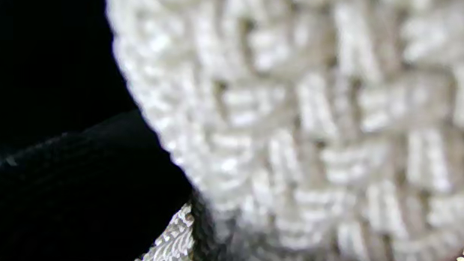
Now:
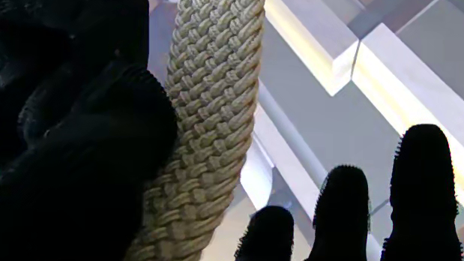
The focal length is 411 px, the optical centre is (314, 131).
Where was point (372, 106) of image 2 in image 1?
hidden
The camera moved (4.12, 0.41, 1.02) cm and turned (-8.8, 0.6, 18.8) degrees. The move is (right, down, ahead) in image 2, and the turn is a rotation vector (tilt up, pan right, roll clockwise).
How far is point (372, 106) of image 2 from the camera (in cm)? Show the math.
In image 1: hidden, so can't triangulate
Depth ≈ 45.0 cm
